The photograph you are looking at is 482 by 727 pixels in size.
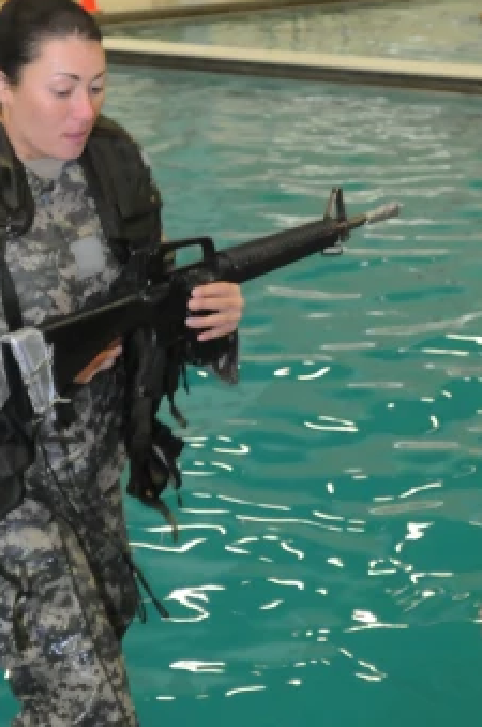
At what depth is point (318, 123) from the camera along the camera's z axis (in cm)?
1377

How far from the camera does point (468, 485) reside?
614 cm

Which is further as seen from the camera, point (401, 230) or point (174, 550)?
point (401, 230)

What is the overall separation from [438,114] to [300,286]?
19.1 feet

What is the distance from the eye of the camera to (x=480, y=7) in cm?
2326

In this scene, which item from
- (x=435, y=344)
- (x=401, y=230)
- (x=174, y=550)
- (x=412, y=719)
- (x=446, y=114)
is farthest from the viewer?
(x=446, y=114)

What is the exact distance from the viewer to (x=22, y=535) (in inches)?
125

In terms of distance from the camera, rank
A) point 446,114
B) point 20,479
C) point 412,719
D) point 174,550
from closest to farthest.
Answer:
point 20,479, point 412,719, point 174,550, point 446,114

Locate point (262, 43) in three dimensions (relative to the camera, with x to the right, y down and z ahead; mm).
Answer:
(241, -3586, 19563)

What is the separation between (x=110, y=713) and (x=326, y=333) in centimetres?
484

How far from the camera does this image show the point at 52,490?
3222 millimetres

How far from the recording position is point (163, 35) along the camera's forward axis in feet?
67.7

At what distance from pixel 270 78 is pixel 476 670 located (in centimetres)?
1170

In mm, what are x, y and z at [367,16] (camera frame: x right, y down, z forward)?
(1632, -4481, 22459)

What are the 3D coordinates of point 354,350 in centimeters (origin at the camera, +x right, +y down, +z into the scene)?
(50, -6, 766)

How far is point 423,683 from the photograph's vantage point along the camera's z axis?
4.86m

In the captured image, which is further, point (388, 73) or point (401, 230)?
point (388, 73)

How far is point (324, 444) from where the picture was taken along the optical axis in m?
6.55

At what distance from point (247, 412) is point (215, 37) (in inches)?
549

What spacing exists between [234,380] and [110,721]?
0.71 m

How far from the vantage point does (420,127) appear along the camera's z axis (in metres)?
13.6

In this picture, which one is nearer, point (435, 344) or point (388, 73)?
point (435, 344)

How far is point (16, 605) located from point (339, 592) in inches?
93.2
